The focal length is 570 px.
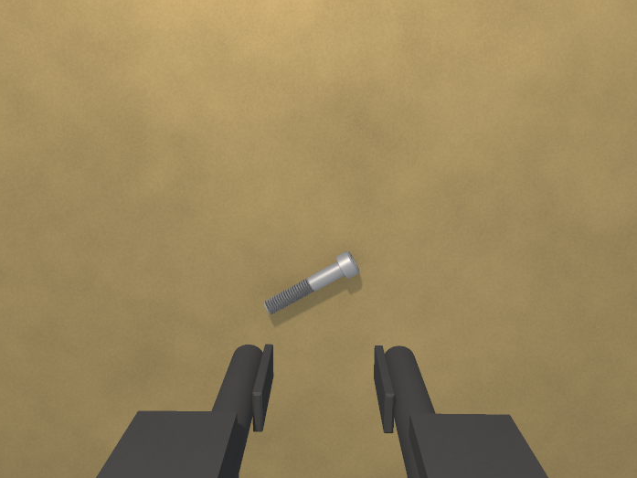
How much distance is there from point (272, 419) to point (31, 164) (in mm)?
134

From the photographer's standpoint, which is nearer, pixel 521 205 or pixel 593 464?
pixel 521 205

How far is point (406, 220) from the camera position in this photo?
0.685 ft

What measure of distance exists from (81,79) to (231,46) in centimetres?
5.5

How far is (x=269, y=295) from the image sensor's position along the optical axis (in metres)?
0.217

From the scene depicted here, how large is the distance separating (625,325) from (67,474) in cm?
23.1

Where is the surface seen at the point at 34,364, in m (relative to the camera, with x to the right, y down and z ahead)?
(-0.113, 0.050, 0.227)

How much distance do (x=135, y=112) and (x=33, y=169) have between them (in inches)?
1.75

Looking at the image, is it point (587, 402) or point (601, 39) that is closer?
point (601, 39)

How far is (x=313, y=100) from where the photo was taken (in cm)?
20.0

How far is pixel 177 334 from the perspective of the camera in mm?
222

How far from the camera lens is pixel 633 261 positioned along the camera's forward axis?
0.209 meters

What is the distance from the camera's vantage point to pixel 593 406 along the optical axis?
223 mm

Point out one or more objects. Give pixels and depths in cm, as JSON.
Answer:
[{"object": "bolt", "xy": [313, 282], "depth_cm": 20.8}]

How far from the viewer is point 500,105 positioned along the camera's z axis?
0.651 ft

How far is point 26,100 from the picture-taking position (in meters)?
0.204

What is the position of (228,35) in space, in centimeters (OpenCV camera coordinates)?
(-3.1, -7.0, 19.6)
